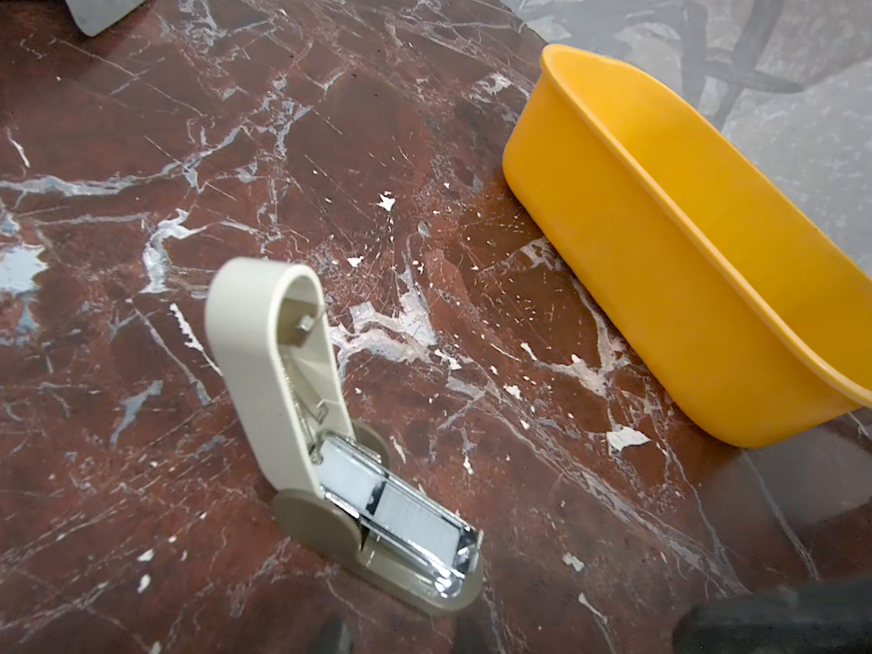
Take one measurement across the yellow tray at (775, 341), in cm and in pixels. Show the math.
True size ≈ 20.9 cm
Edge pixels: (527, 103), (846, 411)
Size in pixels = √((846 − 527)² + (411 − 103)²) = 443 px
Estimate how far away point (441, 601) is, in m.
0.139
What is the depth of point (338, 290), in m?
0.201
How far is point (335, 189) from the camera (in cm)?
23.7
